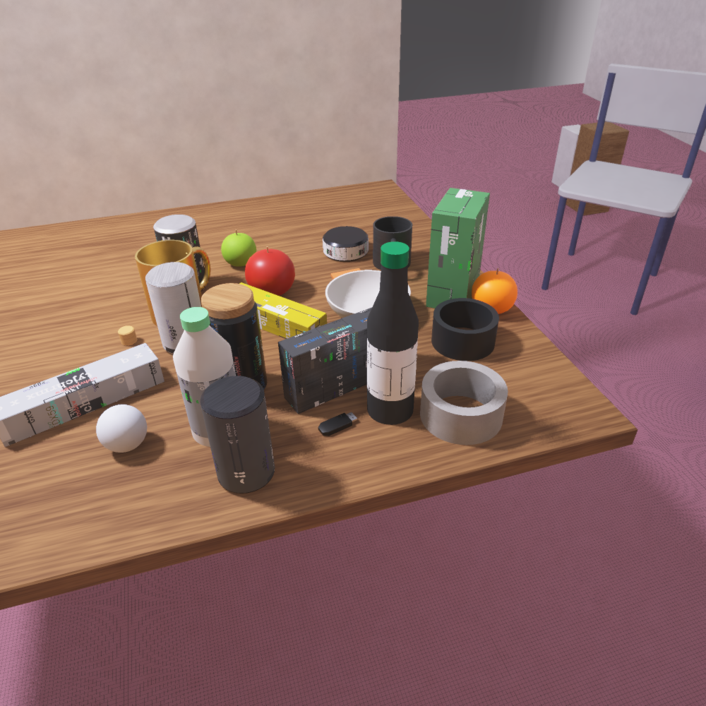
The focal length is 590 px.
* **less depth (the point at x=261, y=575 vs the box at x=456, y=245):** the box at x=456, y=245
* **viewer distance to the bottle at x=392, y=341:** 66.9cm
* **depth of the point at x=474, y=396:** 78.0cm
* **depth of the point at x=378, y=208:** 128.0cm
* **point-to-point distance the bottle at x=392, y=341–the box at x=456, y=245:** 28.1cm
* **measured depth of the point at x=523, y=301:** 256.6cm
